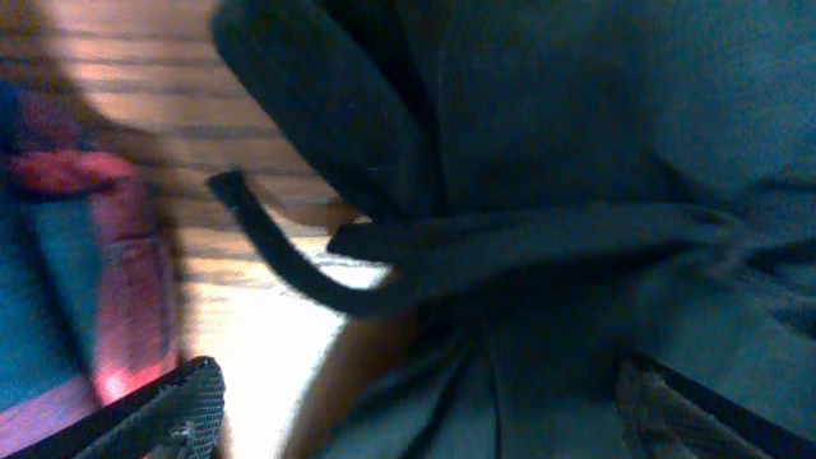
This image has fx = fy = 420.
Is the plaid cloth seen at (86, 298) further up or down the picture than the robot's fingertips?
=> up
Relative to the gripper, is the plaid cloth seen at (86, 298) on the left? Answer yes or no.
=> yes
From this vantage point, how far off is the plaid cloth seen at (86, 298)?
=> 0.099 metres
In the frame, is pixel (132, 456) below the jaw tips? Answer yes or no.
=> yes
